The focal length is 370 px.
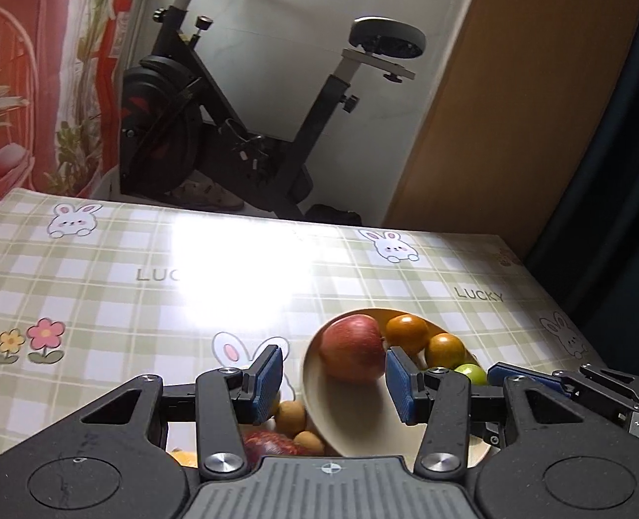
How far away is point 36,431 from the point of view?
0.672 feet

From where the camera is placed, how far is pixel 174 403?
0.092m

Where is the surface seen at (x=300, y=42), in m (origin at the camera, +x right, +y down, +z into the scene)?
(-0.073, -0.768, 1.141)

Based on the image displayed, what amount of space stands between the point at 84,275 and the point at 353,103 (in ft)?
2.698

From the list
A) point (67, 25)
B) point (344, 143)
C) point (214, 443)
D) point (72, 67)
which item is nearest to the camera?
point (214, 443)

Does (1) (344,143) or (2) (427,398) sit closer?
(2) (427,398)

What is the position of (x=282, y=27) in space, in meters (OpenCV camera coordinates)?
(-0.139, -0.825, 1.120)

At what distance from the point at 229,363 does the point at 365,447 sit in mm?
142

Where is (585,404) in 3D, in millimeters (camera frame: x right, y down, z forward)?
(161, 88, 168)

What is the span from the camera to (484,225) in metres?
0.705

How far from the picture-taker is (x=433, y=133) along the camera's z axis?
63.6 cm

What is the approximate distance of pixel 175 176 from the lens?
119.3 centimetres

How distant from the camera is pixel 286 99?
4.177ft

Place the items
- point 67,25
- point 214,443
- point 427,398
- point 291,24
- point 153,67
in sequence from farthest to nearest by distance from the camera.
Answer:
point 291,24 > point 153,67 > point 67,25 > point 427,398 > point 214,443

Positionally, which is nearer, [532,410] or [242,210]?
[532,410]

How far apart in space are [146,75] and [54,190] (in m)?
0.540

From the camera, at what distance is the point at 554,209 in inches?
25.12

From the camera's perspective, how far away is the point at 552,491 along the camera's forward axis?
0.143 ft

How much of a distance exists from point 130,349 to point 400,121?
122.3cm

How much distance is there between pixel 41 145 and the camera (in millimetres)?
589

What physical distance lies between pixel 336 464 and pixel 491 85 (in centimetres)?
67.8

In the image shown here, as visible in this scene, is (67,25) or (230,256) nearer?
(230,256)

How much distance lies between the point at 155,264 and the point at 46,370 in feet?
0.589
